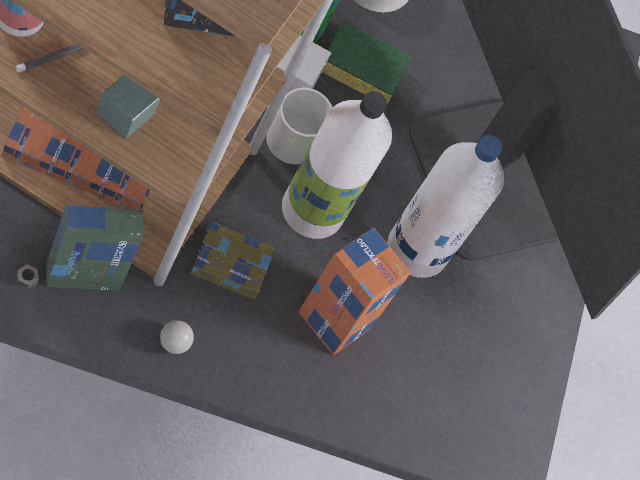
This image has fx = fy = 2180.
Under 6 m from the camera, the box at <232, 260>? Write 1 for yes and 0 for no.
1

Under 1 m from the camera, the point at <506, 251>? Write 1 for yes and 0 for no.
0

Under 5.3 m from the camera, the point at <126, 267>? Write 1 for yes and 0 for no.
1

Under 1.1 m from the camera, the pen at <48, 58>? Write 1 for yes and 0 for no.
0

Under 2 m from the camera, the point at <33, 25>? Write 1 for yes and 0 for no.
0

Under 1 m from the camera, the bottle at <448, 206>? Write 1 for yes and 0 for no.
0

